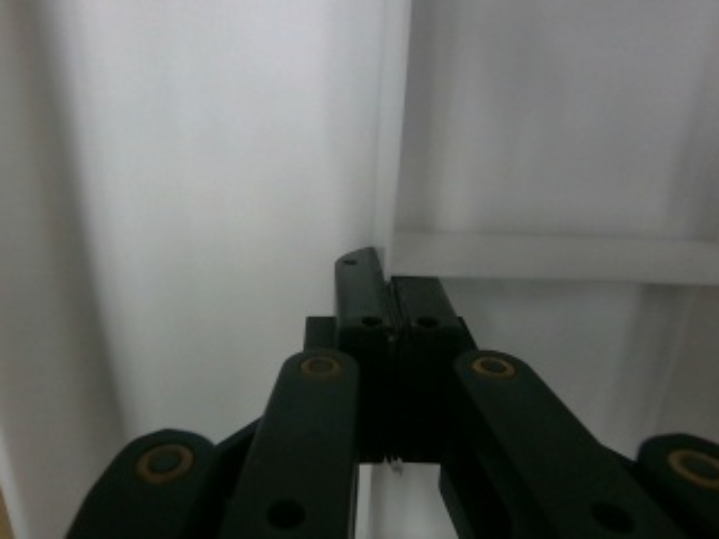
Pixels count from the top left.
1. distance from camera to the point at <657, 187>?
12.7cm.
2. Let me know the depth of the point at <153, 333>.
13.5cm, roughly.
3. closer to camera: the point at <324, 452> or the point at <439, 68>?
The point at <324, 452> is the nearer one.
4. What's the depth of the point at <353, 126> in this frame?
The point at <353, 126> sits about 10.8cm away.
5. So how far away from us is the point at <466, 254> in this picture?
Estimated at 12.3cm.
